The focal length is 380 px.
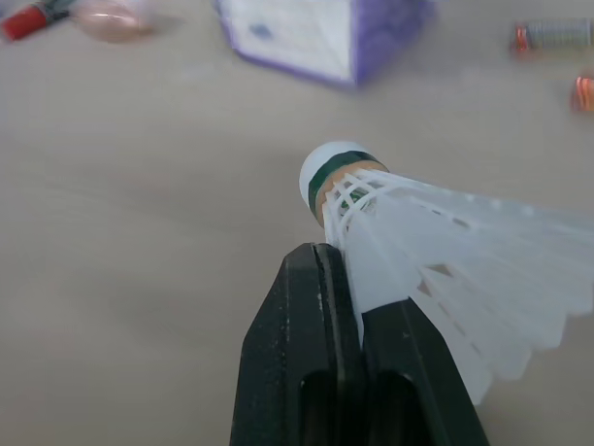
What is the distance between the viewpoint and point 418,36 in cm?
24.3

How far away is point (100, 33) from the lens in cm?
27.5

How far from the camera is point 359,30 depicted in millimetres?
187

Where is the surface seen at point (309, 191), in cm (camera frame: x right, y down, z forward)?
(0.3, -0.9, 11.0)

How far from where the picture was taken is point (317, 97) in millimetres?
205

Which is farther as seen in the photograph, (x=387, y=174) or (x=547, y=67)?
(x=547, y=67)

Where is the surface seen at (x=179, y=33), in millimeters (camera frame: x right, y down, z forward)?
(-87, -139, 276)

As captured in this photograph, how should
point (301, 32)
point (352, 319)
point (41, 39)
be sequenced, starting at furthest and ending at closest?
1. point (41, 39)
2. point (301, 32)
3. point (352, 319)

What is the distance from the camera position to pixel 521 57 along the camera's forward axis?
21.1 centimetres

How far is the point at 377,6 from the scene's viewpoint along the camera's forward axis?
18.9 cm

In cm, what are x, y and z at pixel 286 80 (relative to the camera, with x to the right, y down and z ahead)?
(-0.6, -8.3, 22.1)

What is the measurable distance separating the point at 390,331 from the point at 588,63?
22.2cm

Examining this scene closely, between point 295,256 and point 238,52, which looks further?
point 238,52

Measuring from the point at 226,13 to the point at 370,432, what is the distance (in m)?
0.23

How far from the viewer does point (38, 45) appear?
285 millimetres

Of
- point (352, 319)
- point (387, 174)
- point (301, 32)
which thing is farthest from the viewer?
point (301, 32)

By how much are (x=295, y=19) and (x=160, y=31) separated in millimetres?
137

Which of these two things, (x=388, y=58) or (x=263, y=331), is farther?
(x=388, y=58)

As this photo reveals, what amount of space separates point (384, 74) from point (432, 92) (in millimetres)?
32

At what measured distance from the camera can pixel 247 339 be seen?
6.4 centimetres

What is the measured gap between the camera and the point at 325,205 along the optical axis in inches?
3.99

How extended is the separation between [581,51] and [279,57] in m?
0.17

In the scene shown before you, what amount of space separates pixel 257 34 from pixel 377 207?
17.2 cm
